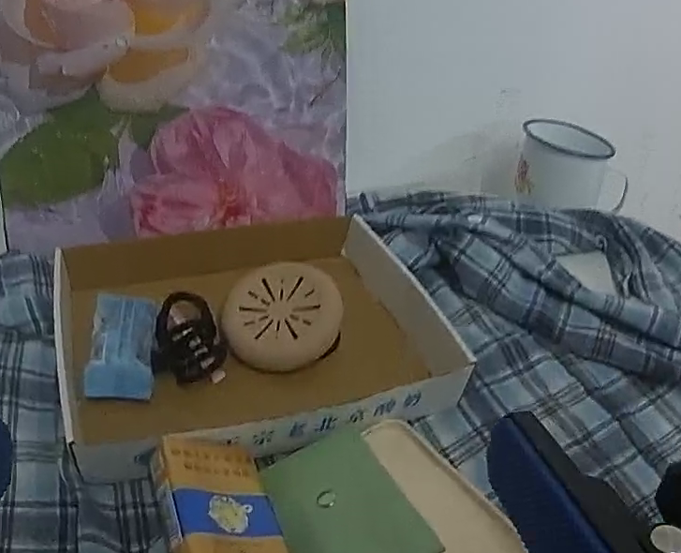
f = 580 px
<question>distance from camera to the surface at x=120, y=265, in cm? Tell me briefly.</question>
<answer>The estimated depth of the surface at x=120, y=265 from the camera is 40.5 cm.</answer>
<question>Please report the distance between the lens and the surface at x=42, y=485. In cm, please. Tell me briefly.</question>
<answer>The depth of the surface at x=42, y=485 is 27.2 cm.</answer>
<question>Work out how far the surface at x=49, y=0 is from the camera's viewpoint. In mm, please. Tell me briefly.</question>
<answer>The surface at x=49, y=0 sits 362 mm from the camera.</answer>
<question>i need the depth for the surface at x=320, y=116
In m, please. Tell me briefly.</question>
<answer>The estimated depth of the surface at x=320, y=116 from the camera is 0.476 m.</answer>
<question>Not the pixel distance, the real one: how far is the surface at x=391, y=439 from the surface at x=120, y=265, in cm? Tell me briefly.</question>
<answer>The real-world distance between the surface at x=391, y=439 and the surface at x=120, y=265 is approximately 23.1 cm.</answer>
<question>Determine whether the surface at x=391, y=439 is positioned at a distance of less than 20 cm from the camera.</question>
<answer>No</answer>
